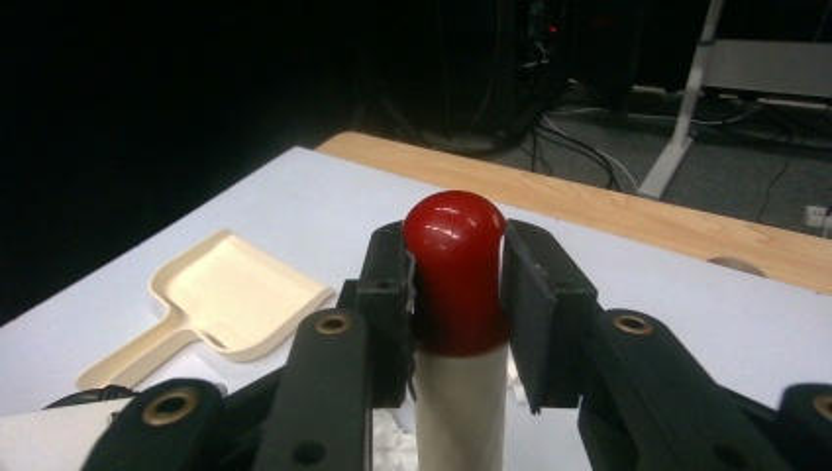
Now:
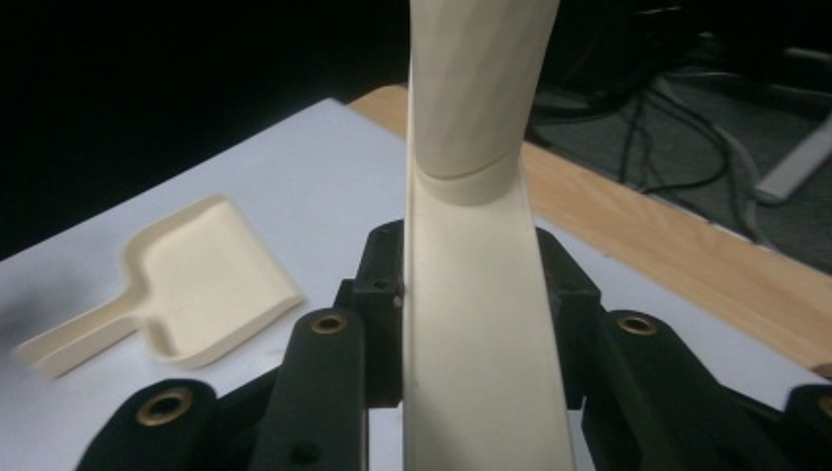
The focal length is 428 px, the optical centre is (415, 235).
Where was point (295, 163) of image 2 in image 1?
[286, 198]
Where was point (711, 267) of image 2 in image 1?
[627, 218]
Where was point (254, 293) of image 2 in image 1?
[289, 295]
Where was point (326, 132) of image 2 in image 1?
[305, 171]
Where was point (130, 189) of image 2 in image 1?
[111, 249]
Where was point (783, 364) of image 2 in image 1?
[686, 259]
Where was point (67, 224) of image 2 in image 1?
[54, 288]
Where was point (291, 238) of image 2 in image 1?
[305, 251]
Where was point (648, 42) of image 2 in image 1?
[531, 89]
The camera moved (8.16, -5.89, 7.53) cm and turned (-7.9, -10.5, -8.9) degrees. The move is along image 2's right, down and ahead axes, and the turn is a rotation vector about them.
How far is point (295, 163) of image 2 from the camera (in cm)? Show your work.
Match in image 1: (286, 198)
Lens distortion: small
Without the rotation = (286, 198) rotated by (7.9, 10.5, 8.9) degrees = (377, 127)
Parallax in x = 377 - 295 = 82 px
Pixels from centre = 377 - 415 = -38 px
Depth = (focal length · move right - pixels from centre · move ahead) / parallax = (428 · 8.16 - (-38) · 7.53) / 82 = (3492.48 - (-286.14)) / 82 = 3778.62 / 82 = 46.1 cm
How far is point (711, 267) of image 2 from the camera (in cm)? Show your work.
Match in image 1: (627, 218)
Lens distortion: small
Without the rotation = (627, 218) rotated by (7.9, 10.5, 8.9) degrees = (744, 197)
Parallax in y = 197 - 267 = -70 px
Pixels from centre = 197 - 235 = -38 px
Depth = (focal length · move down - pixels from centre · move ahead) / parallax = (428 · (-5.89) - (-38) · 7.53) / (-70) = (-2520.92 - (-286.14)) / (-70) = -2234.78 / (-70) = 31.9 cm
